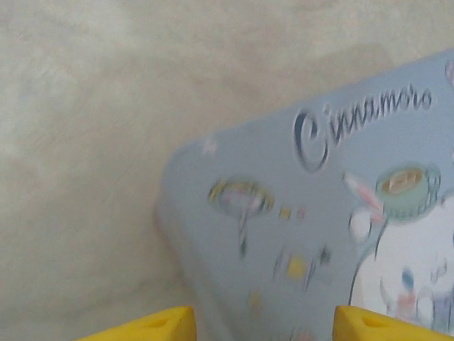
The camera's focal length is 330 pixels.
(1) In 3D, how far are the fingertips from the pastel tin located at 333,208, in inches? No need to be exact. Tell me briefly.
Solution: The separation between the fingertips and the pastel tin located at 333,208 measures 2 in.
